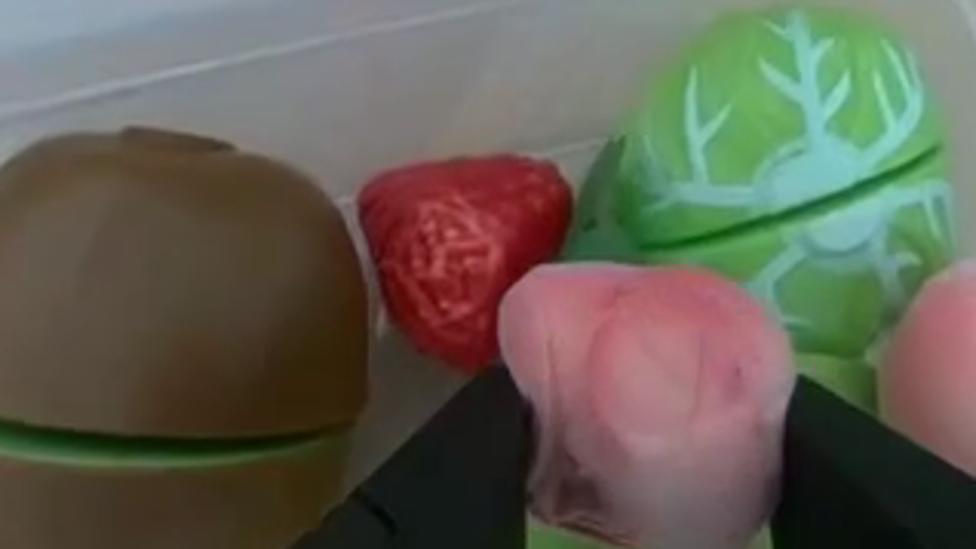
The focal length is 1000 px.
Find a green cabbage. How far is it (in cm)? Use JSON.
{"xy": [793, 170], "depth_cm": 12.5}
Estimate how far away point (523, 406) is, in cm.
9.8
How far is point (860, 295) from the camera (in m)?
0.125
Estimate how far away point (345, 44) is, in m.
0.164
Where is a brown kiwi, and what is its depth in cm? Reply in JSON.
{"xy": [136, 357], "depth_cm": 10.6}
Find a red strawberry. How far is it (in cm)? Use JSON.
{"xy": [464, 246], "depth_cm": 12.6}
